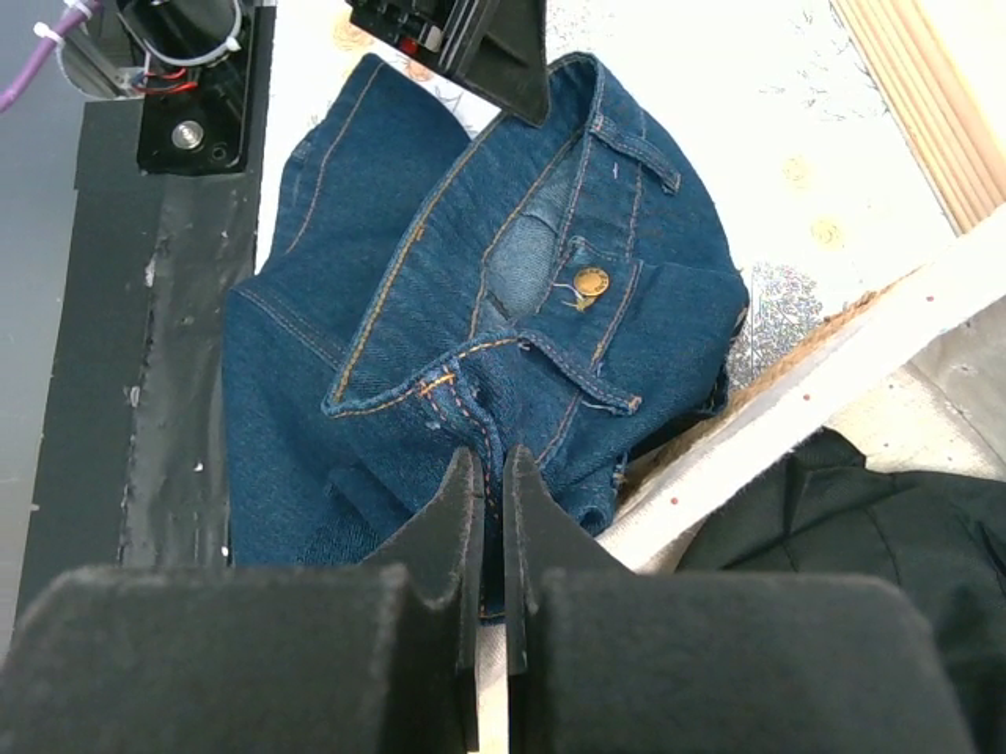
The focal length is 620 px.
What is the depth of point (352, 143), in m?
0.363
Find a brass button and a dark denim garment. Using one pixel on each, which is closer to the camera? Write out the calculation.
Brass button: pixel (591, 281), depth ≈ 29.0 cm
Dark denim garment: pixel (414, 322), depth ≈ 23.2 cm
Compare the depths: 23.2 < 29.0
Closer to the camera: dark denim garment
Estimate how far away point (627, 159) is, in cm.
31.9
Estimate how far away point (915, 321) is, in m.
0.172
